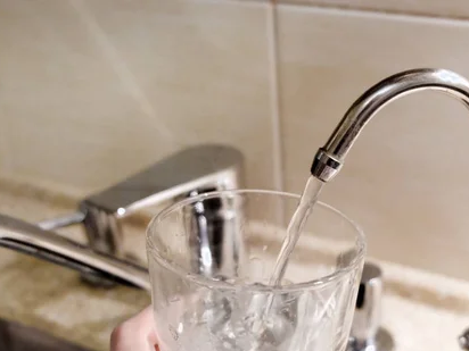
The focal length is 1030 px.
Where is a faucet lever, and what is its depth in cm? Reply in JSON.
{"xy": [158, 191], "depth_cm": 59.6}
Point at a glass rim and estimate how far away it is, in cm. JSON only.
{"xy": [252, 286], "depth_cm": 42.0}
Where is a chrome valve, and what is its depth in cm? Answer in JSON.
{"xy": [369, 323], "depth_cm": 57.6}
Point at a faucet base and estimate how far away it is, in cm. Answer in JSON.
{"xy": [369, 349], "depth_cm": 57.9}
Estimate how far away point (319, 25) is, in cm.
58.8
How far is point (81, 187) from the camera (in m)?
0.762
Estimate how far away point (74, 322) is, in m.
0.615
